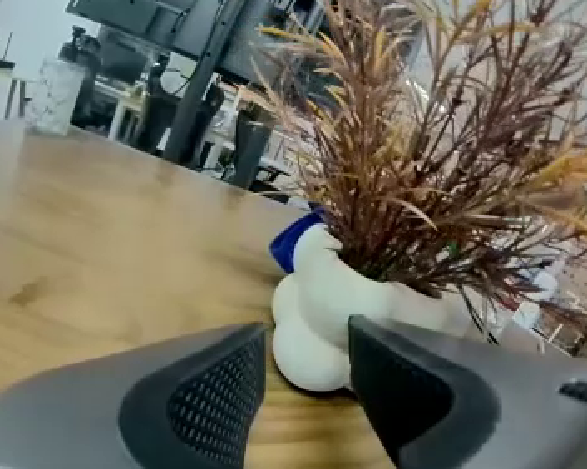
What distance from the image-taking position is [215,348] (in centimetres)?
7.7

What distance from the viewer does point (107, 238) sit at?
0.591 feet

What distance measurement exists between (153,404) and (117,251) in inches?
6.51

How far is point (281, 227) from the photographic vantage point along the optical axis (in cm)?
41.1

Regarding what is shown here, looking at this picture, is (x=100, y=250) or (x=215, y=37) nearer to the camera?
(x=100, y=250)

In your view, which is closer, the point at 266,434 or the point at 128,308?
the point at 266,434

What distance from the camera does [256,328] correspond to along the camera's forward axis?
0.10 meters

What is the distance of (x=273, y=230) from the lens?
38.0 centimetres

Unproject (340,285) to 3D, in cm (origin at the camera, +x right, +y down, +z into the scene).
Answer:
(2.1, 2.3, 11.2)

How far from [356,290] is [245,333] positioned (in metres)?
0.05

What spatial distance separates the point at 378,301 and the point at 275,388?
77 millimetres

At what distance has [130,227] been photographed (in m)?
0.21

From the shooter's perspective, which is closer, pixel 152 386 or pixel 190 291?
pixel 152 386

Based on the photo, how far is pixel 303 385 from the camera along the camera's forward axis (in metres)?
0.13

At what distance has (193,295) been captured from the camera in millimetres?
174

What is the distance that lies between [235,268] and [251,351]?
147 mm

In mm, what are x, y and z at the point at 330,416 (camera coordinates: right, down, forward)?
(19, 101, 124)

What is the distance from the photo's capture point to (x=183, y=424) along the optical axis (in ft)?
0.18

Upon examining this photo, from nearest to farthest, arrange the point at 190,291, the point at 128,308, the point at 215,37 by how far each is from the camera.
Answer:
the point at 128,308 < the point at 190,291 < the point at 215,37

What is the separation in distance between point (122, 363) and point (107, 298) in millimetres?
98

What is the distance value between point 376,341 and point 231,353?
0.05m

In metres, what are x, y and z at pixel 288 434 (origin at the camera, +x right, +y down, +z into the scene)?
(-0.003, 0.097, 0.106)

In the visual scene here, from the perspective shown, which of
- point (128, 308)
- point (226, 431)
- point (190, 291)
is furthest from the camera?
point (190, 291)
